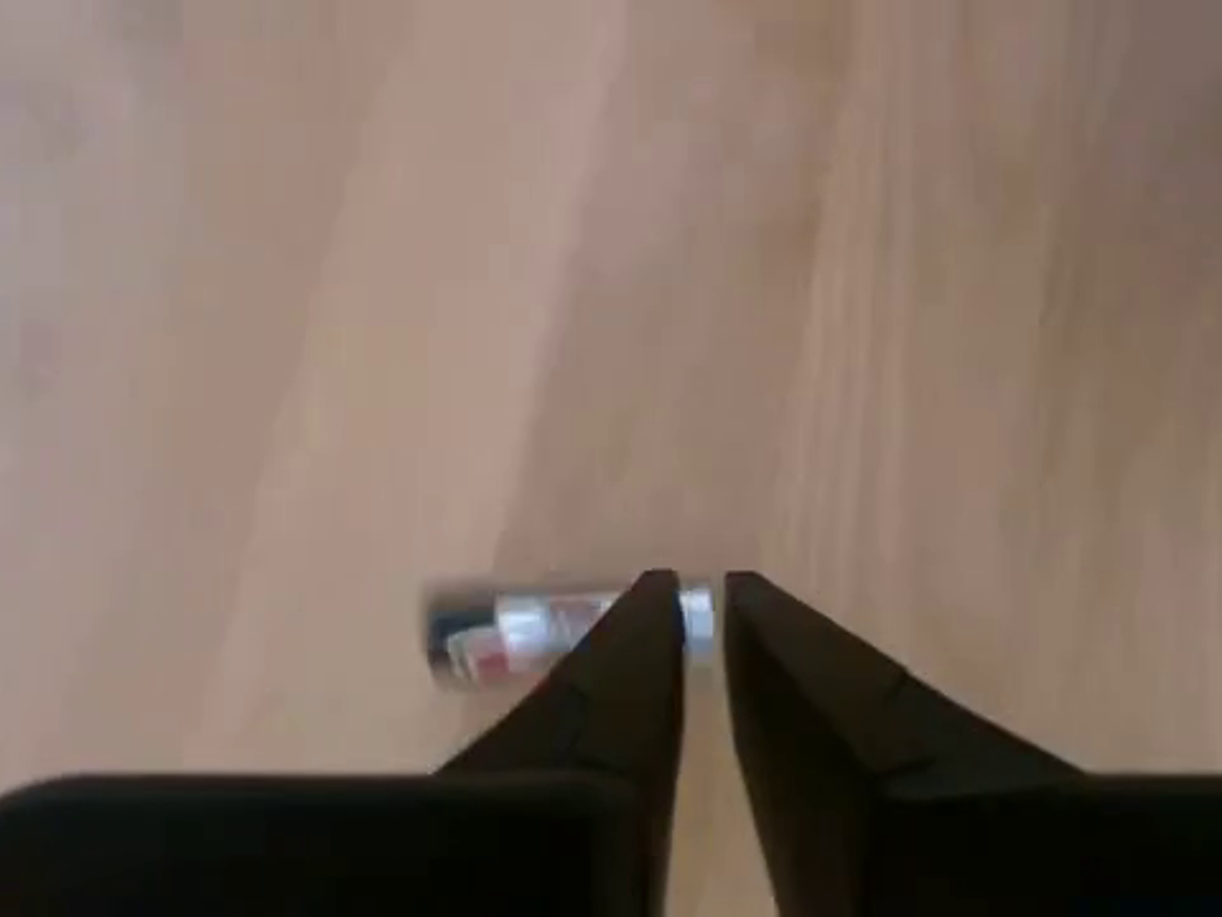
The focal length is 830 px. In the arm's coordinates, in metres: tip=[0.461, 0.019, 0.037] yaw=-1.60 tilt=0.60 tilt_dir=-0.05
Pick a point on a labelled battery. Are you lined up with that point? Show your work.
Labelled battery: pixel (477, 632)
Going straight down, the gripper lands at: (691, 632)
Offset right in the image: about -0.040 m
Offset up in the image: about 0.000 m
Image right, in the arm's axes = (cos(yaw), sin(yaw)) = (cos(-1.60), sin(-1.60)) = (-0.029, -1.000)
Image up, in the arm's axes = (-sin(yaw), cos(yaw)) = (1.000, -0.029)
Move = offset right * image right + offset up * image up = -0.040 * (-0.029, -1.000) + 0.000 * (1.000, -0.029) = (0.001, 0.040) m
Target = tip + move = (0.461, 0.019) + (0.001, 0.040) = (0.462, 0.059) m
Length of the move = sqrt(0.001^2 + 0.040^2) = 0.040 m
Lined up (within 0.02 m)? 0.040 >= 0.02, so no
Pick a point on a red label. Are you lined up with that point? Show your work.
Red label: pixel (543, 627)
Going straight down, the gripper lands at: (691, 632)
Offset right in the image: about -0.028 m
Offset up in the image: about 0.000 m
Image right, in the arm's axes = (cos(yaw), sin(yaw)) = (cos(-1.60), sin(-1.60)) = (-0.029, -1.000)
Image up, in the arm's axes = (-sin(yaw), cos(yaw)) = (1.000, -0.029)
Move = offset right * image right + offset up * image up = -0.028 * (-0.029, -1.000) + 0.000 * (1.000, -0.029) = (0.001, 0.028) m
Target = tip + move = (0.461, 0.019) + (0.001, 0.028) = (0.462, 0.047) m
Length of the move = sqrt(0.001^2 + 0.028^2) = 0.028 m
Lined up (within 0.02 m)? 0.028 >= 0.02, so no
